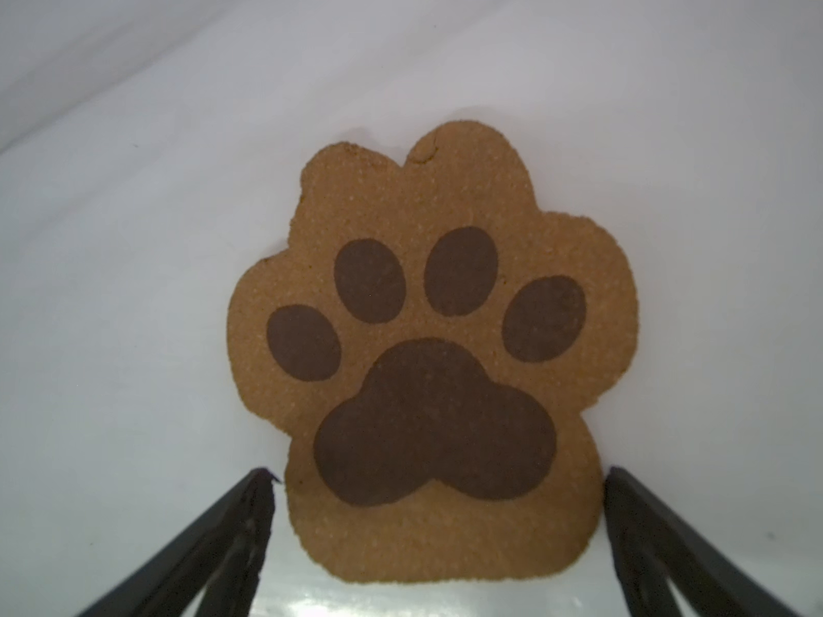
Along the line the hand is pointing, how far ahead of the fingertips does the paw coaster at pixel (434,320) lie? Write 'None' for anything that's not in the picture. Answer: 2 centimetres
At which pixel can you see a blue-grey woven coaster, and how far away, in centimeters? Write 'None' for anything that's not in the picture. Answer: None
